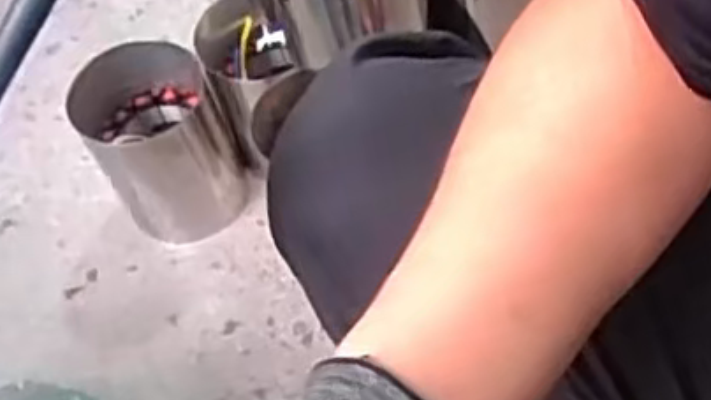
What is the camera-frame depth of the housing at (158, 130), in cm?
97.9
